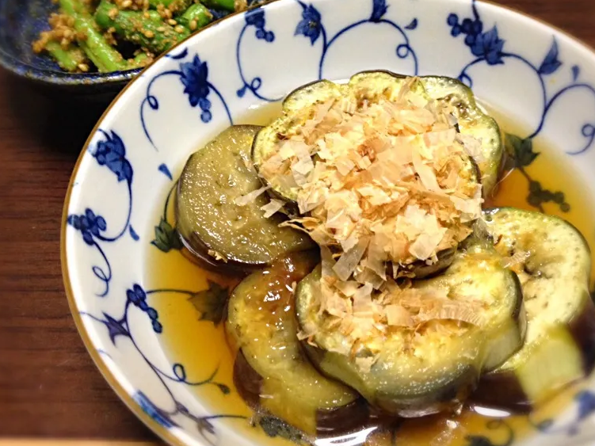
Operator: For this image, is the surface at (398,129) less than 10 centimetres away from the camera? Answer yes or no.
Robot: No
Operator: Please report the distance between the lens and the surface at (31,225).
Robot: 24.6 centimetres
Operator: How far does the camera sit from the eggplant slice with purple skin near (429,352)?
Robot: 18.2 centimetres
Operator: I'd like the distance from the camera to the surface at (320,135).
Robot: 21.5 centimetres
